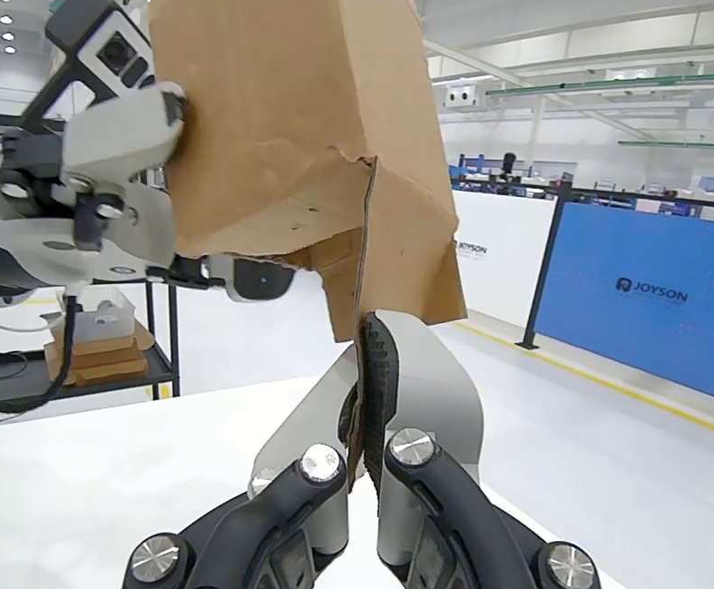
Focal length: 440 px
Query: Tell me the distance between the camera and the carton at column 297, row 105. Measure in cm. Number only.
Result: 13
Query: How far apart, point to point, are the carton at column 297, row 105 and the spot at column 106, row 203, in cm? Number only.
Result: 8
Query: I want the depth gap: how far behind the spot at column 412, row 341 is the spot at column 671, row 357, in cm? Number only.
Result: 237
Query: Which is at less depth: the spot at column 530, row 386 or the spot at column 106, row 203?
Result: spot at column 106, row 203
